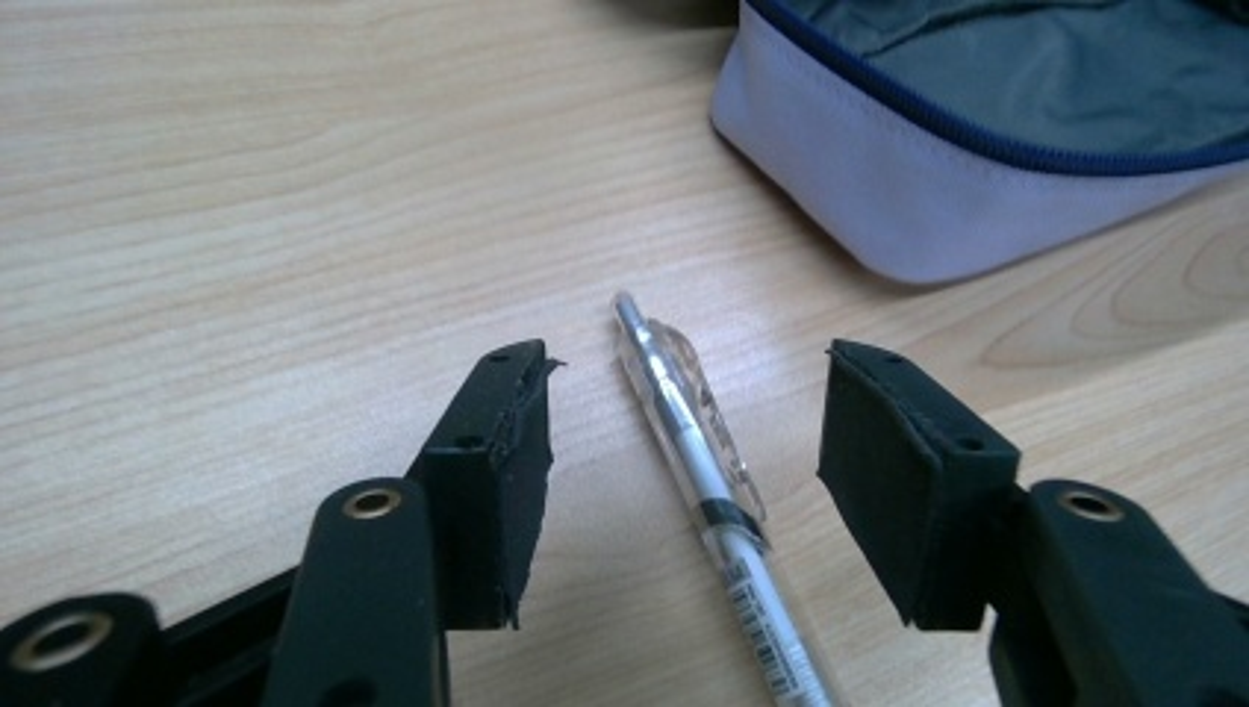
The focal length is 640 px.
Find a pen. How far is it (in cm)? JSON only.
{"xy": [658, 352], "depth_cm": 14.2}
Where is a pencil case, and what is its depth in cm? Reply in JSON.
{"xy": [970, 128], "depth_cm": 12.8}
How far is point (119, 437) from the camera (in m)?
0.130
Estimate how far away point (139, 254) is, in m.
0.154
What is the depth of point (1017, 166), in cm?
12.7
